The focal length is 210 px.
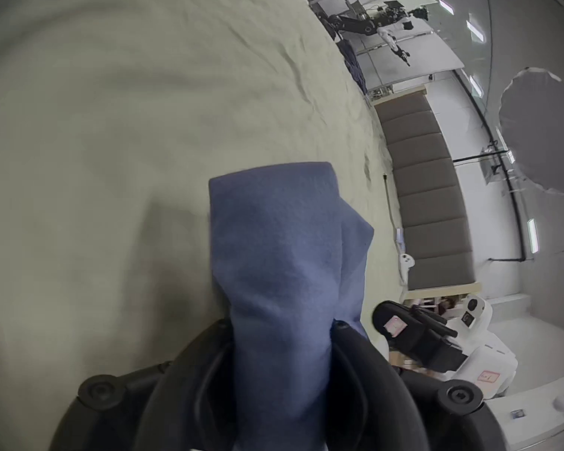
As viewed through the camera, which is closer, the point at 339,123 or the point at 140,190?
the point at 140,190

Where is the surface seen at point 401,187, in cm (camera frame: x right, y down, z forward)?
(61.8, -19.5, 97.0)

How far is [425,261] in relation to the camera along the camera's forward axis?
0.856 metres

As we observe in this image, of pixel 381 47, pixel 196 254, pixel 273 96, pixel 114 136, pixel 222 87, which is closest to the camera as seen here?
pixel 114 136

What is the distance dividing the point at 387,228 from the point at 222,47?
620mm

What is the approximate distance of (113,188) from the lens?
0.242ft

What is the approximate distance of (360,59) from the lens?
98.38 inches

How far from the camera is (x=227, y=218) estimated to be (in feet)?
0.282

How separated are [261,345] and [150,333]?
5.3cm

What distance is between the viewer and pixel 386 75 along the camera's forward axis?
7.110ft

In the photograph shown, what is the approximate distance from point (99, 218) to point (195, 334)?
0.241ft

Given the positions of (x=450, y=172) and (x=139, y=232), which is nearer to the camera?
(x=139, y=232)

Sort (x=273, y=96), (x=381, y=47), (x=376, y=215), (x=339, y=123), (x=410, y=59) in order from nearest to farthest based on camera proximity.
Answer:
(x=273, y=96) < (x=339, y=123) < (x=376, y=215) < (x=410, y=59) < (x=381, y=47)

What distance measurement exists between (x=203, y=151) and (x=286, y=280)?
0.298 ft

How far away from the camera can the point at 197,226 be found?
0.109 meters

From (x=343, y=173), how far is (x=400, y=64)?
3.133 meters

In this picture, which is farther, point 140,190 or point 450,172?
point 450,172

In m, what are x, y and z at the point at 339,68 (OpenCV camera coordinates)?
(0.187, -0.517, 0.554)

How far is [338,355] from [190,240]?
3.50 inches

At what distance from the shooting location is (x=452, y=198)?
0.802 metres

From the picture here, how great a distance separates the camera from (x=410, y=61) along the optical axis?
6.347 ft

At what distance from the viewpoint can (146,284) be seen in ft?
0.268

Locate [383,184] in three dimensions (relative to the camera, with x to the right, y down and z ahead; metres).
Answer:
(0.359, -0.146, 0.685)
